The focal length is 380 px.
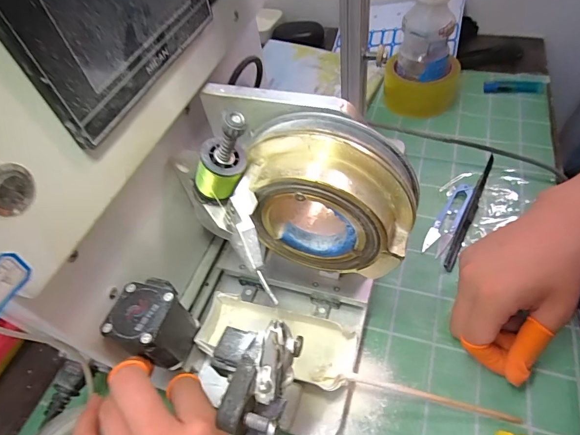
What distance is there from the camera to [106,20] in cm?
18.6

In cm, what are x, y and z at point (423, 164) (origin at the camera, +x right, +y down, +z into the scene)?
(16.6, -6.5, 46.6)

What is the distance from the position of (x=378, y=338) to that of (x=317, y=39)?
0.529 m

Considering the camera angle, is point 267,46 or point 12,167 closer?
point 12,167

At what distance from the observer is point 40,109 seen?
169mm

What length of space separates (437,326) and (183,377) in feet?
0.733

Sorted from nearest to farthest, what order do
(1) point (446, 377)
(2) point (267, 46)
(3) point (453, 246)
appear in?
(1) point (446, 377) → (3) point (453, 246) → (2) point (267, 46)

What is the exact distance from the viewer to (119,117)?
205 millimetres

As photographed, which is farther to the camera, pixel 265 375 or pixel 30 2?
pixel 265 375

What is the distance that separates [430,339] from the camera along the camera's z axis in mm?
334

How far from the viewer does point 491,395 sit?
29.7 cm

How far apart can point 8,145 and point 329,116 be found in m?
0.151

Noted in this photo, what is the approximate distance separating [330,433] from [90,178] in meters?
0.240

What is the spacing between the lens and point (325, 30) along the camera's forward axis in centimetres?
71.1

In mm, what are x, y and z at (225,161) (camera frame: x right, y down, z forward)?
(-38, -33, 227)

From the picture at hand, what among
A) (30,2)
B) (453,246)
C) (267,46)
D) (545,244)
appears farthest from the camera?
(267,46)

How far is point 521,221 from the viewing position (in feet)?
1.029

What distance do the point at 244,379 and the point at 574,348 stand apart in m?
0.292

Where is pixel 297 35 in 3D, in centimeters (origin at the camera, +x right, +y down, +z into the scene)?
(1.4, -31.0, 66.1)

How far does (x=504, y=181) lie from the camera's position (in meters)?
0.438

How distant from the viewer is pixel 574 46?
607 mm

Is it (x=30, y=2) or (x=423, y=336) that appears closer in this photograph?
(x=30, y=2)

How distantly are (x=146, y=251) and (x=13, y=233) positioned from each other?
0.506 ft
